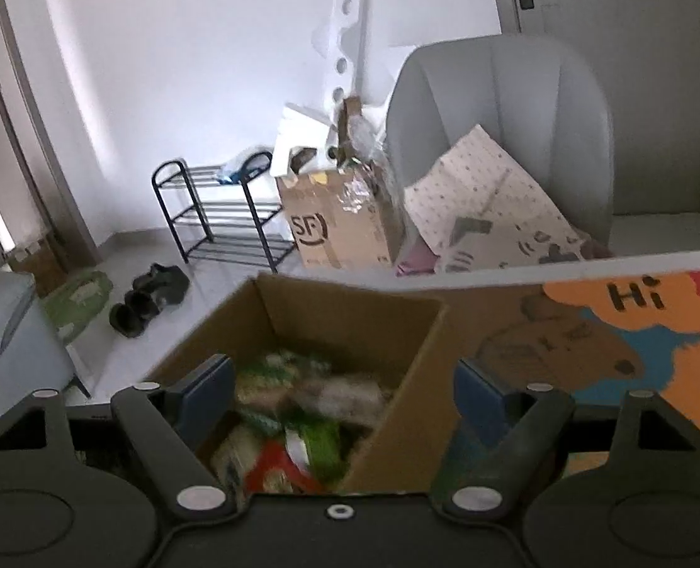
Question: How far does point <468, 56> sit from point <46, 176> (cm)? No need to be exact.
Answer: I get 242 cm.

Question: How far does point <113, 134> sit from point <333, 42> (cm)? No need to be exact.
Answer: I get 139 cm.

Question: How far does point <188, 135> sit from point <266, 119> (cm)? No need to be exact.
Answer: I get 45 cm.

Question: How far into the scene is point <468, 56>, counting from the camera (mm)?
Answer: About 899 mm from the camera.

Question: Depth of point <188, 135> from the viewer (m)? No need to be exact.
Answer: Somewhere near 2.11 m.

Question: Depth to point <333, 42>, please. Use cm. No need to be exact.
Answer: Depth: 159 cm.

